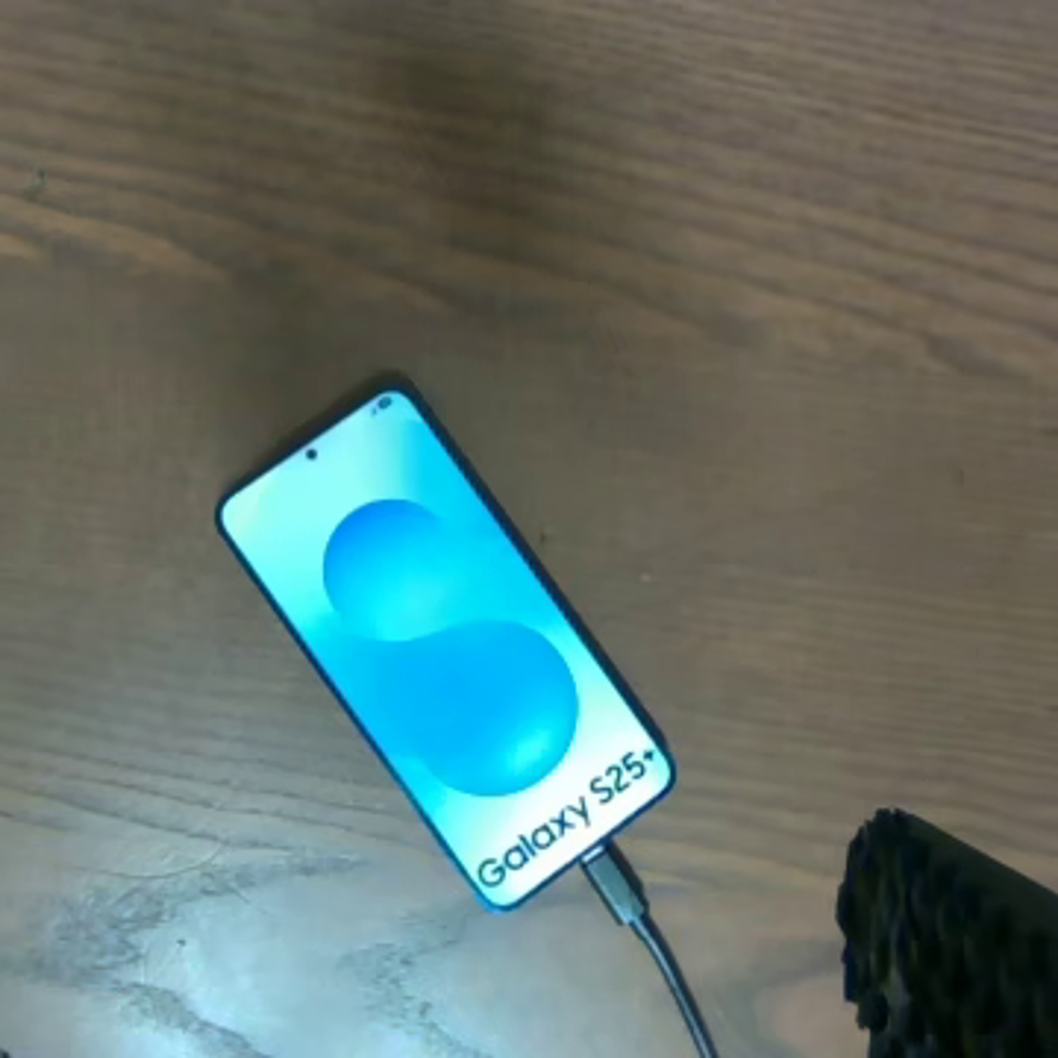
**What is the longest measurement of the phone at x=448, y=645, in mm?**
Roughly 161 mm.

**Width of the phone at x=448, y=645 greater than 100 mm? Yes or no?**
No.

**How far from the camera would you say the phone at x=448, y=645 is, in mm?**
Roughly 299 mm.

